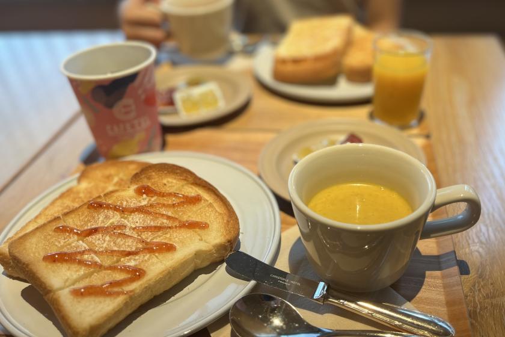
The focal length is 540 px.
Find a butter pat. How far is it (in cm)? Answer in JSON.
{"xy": [198, 99], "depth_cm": 53.3}
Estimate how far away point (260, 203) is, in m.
0.389
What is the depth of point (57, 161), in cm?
48.3
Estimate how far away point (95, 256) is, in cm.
33.8
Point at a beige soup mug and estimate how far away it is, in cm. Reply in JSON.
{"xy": [371, 241], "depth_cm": 31.1}
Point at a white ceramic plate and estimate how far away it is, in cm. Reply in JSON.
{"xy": [314, 135], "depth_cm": 47.1}
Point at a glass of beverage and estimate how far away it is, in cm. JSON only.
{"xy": [400, 77], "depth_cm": 47.8}
